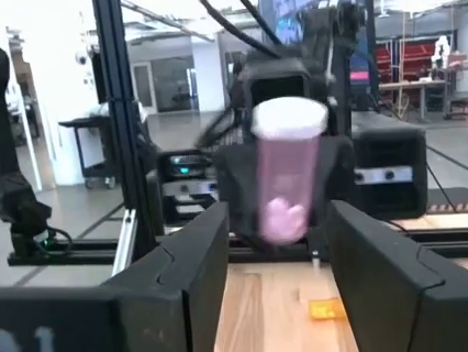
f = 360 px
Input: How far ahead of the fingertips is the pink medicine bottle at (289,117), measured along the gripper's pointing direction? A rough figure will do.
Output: 2 inches.
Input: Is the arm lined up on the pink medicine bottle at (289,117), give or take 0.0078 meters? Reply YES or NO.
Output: NO.
